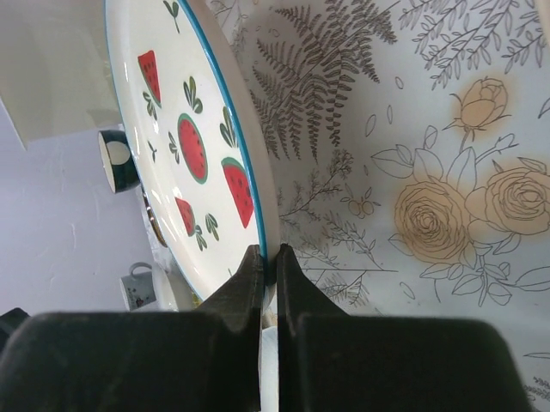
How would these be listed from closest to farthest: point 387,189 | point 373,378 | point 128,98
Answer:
point 373,378 < point 387,189 < point 128,98

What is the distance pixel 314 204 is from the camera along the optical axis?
9.16 inches

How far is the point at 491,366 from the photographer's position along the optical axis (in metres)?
0.031

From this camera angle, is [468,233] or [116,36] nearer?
[468,233]

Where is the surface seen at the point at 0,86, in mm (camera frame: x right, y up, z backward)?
(-225, 101, -273)

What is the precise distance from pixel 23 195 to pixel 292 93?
723mm

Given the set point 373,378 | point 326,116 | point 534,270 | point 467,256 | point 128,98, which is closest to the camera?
point 373,378

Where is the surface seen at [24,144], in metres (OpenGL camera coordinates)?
(-0.306, 0.080, -0.407)

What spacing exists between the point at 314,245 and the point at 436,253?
0.095 meters

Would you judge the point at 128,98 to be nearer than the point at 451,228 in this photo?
No

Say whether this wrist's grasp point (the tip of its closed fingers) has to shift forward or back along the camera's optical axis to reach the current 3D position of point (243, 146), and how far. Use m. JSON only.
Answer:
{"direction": "back", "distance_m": 0.038}

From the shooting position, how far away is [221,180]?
18.0 cm

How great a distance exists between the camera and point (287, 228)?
268mm

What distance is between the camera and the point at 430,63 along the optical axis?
0.465ft

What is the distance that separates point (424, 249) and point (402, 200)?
0.087 ft

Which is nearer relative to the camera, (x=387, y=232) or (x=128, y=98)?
(x=387, y=232)

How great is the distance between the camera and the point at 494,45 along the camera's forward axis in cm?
12.1

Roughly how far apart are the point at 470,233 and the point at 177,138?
0.562ft

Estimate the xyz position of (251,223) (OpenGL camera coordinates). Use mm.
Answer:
(-12, -7, -167)

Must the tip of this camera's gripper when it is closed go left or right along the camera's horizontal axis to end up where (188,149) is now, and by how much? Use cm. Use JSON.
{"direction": "left", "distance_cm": 5.1}

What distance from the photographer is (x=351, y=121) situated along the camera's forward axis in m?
0.186

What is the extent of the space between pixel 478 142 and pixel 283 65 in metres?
0.137

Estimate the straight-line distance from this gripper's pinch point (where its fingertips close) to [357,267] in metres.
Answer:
0.083

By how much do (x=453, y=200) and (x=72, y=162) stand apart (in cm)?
81.0

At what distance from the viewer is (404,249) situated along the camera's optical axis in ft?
0.581

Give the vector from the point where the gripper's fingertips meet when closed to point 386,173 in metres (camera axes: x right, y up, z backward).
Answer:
(0.059, 0.038, -0.026)

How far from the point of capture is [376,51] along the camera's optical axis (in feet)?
0.532
